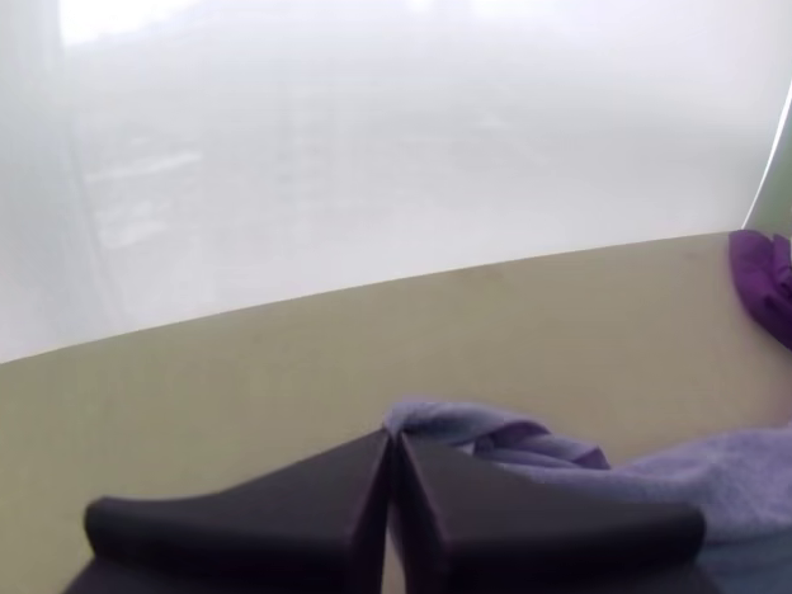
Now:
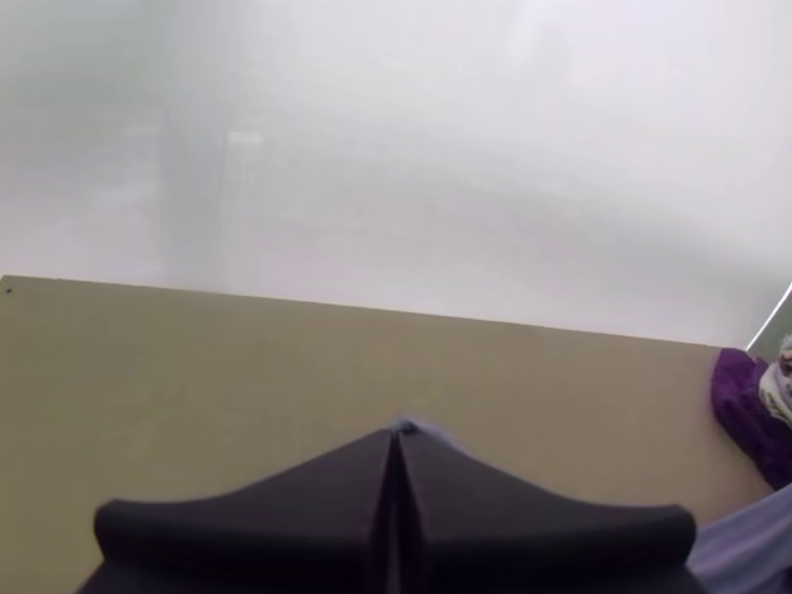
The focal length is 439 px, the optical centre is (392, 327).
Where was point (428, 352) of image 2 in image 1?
[336, 346]
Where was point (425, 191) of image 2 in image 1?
[291, 127]
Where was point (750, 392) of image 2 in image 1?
[787, 278]
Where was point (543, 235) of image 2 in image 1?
[472, 143]
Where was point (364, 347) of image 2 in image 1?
[240, 367]
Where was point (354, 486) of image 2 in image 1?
on the gripper
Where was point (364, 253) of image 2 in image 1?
[241, 233]
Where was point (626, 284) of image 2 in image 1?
[594, 182]
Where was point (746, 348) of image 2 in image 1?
[748, 226]
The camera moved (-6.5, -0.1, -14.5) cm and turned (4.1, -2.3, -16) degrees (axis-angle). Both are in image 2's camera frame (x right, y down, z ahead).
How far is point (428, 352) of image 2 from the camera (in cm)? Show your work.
Match in image 1: (336, 346)
Lens distortion: small
Without the rotation = (336, 346) rotated by (-4.1, 2.3, 16) degrees = (346, 363)
Shift in x = 346 - 428 = -82 px
Pixels from centre = 346 - 392 = -46 px
Depth = (focal length * move right - pixels from centre * move ahead) / shift = (439 * (-6.5) - (-46) * (-14.5)) / (-82) = (-2853.5 - 667) / (-82) = -3520.5 / (-82) = 42.9 cm
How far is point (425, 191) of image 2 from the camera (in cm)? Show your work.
Match in image 1: (291, 127)
Lens distortion: too large to triangulate
Depth by eye ~ 50.0 cm
